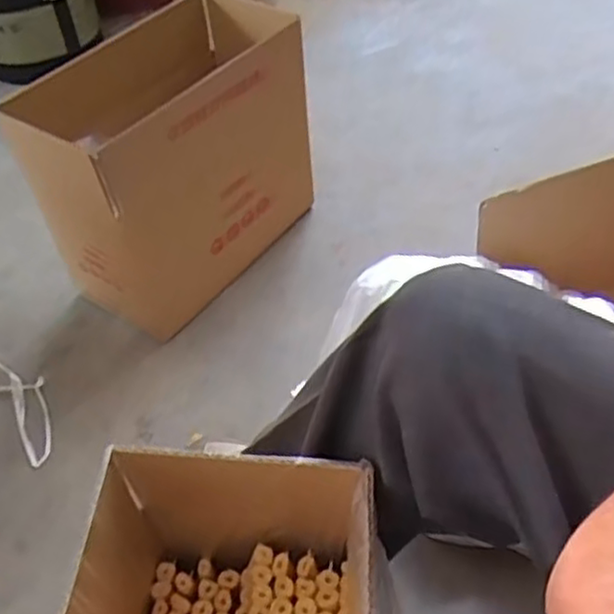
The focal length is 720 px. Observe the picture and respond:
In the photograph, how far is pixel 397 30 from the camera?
147.2 cm

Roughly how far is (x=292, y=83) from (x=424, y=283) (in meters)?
0.59

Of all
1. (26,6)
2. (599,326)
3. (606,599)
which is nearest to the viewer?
(606,599)

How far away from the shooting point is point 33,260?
1114 millimetres

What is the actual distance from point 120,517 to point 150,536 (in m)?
0.09

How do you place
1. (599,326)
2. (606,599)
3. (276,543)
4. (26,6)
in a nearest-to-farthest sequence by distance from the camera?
(606,599)
(599,326)
(276,543)
(26,6)

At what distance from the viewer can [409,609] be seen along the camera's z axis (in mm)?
747

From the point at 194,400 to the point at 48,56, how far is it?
2.626 feet

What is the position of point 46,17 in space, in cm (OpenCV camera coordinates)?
(-46.8, -52.1, 130.0)

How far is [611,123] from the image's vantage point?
54.62 inches

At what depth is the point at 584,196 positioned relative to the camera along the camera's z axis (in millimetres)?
928

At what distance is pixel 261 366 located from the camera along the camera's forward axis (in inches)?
37.64

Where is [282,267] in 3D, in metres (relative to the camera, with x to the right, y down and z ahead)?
(-0.037, -0.060, 1.090)

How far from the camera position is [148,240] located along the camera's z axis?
901 mm

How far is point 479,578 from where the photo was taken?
0.75m

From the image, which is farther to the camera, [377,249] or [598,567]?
[377,249]

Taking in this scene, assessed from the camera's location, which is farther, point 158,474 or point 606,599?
point 158,474

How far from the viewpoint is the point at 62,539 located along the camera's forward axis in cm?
82.3

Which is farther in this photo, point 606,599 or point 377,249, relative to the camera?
point 377,249

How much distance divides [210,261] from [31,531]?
410mm

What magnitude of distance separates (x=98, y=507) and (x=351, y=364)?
0.686ft

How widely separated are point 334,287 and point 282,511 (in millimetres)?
570

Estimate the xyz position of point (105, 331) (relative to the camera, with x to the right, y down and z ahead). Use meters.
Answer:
(-0.289, 0.035, 1.032)
